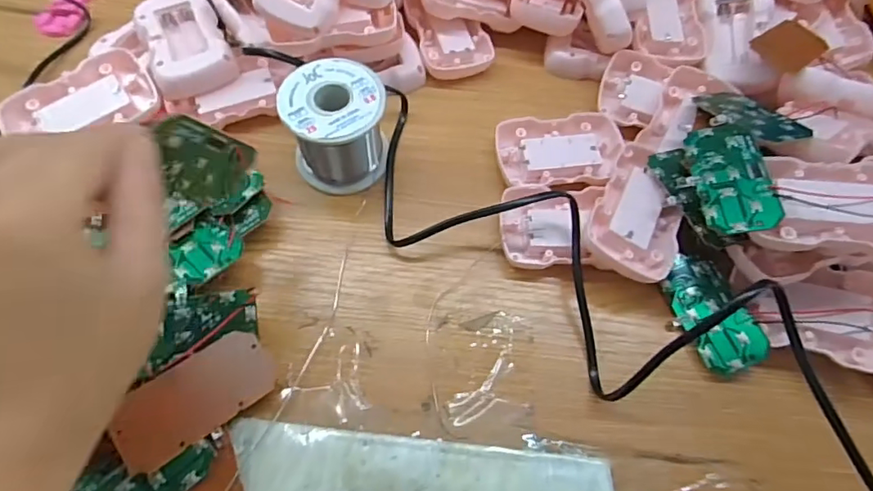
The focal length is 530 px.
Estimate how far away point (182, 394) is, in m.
0.269
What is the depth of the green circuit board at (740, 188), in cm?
30.1
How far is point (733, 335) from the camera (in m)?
0.320
